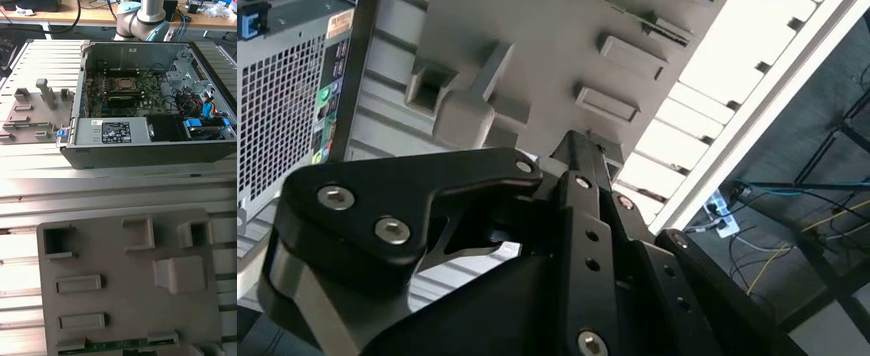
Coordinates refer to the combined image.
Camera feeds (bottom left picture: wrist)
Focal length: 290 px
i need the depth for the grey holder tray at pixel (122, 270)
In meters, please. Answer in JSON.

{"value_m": 0.36}

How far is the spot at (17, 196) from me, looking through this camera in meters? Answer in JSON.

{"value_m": 0.37}

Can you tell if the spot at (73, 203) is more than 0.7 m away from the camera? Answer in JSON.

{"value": false}

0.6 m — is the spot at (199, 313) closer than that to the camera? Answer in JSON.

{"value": true}

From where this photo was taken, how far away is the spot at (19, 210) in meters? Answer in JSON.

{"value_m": 0.37}

